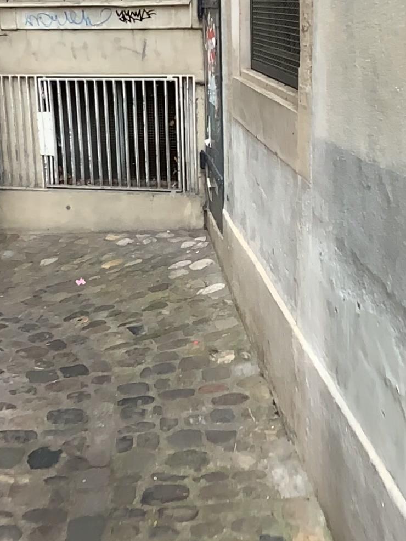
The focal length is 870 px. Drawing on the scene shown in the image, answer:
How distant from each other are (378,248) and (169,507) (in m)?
1.00

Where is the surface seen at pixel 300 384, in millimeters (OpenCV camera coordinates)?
(259, 301, 2337)

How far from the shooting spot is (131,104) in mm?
4436

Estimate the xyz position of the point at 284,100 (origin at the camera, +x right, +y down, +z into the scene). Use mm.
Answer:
(243, -508, 2594)

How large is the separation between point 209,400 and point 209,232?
1652mm

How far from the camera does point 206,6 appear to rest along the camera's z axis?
12.5ft

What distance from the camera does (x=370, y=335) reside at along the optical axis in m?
1.77

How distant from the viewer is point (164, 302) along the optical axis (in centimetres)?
365

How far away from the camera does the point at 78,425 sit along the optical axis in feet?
8.89

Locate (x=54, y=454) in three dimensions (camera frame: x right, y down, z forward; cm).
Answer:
(-43, 53, 255)

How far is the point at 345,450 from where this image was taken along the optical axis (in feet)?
6.52

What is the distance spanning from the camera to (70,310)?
3630mm

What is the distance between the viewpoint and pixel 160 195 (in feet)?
15.1

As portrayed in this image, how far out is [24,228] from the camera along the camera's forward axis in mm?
4749
